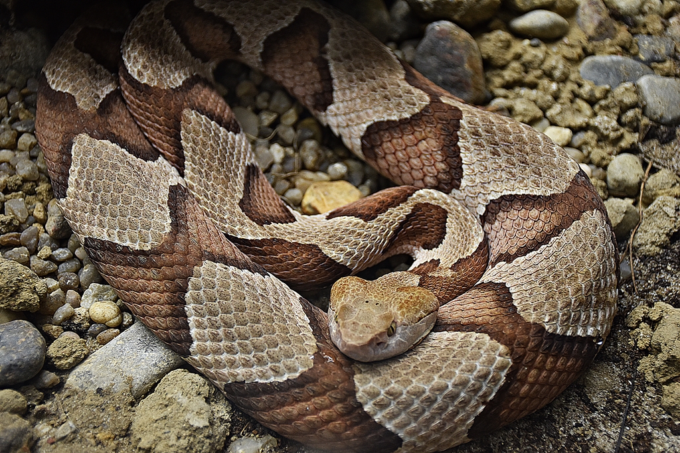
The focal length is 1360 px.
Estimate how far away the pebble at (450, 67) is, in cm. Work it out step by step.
Edge pixels: (416, 48), (487, 92)
Real size: about 3.3 cm
Apparent size = sqrt((487 - 416)^2 + (92 - 48)^2) = 84 px
Depth = focal length * real size / apparent size = 1360 * 3.3 / 84 = 53.4 cm
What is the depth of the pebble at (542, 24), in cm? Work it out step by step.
Edge pixels: (510, 20), (567, 31)
Real size: about 2.8 cm
Apparent size = sqrt((567 - 510)^2 + (31 - 20)^2) = 58 px
Depth = focal length * real size / apparent size = 1360 * 2.8 / 58 = 65.7 cm
